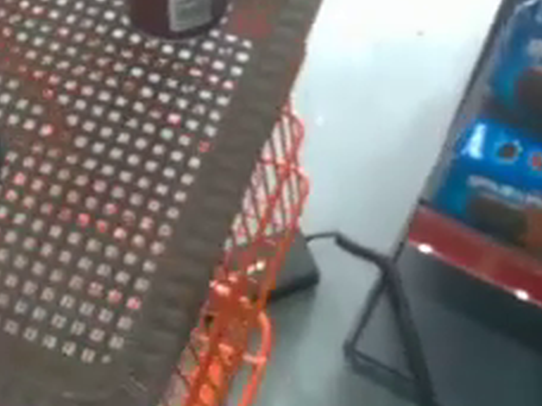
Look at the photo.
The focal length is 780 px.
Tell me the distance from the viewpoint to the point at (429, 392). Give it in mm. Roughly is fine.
1015 mm
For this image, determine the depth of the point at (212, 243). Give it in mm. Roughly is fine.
329 mm
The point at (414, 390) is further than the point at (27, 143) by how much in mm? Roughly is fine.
590 mm
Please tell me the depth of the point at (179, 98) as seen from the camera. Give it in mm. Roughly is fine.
449 mm
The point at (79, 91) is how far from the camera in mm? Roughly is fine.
451 mm
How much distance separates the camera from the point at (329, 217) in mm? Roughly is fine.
1168 mm
